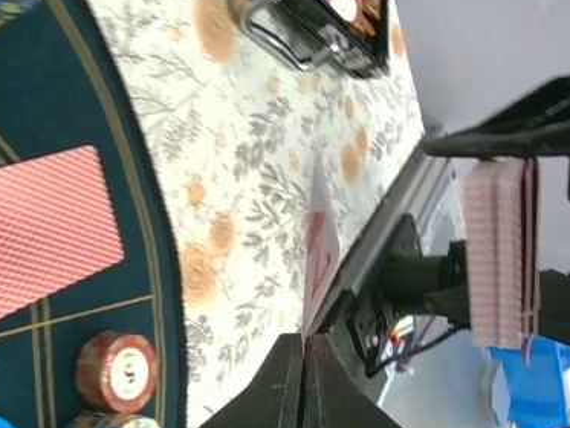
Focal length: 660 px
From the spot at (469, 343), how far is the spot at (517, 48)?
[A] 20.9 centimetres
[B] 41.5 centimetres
B

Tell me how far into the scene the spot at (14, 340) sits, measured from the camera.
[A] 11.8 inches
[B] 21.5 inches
A

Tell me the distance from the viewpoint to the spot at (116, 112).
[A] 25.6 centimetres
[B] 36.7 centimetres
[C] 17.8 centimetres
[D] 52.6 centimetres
B

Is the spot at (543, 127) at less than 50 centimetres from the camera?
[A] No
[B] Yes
B

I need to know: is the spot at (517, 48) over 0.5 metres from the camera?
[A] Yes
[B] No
A

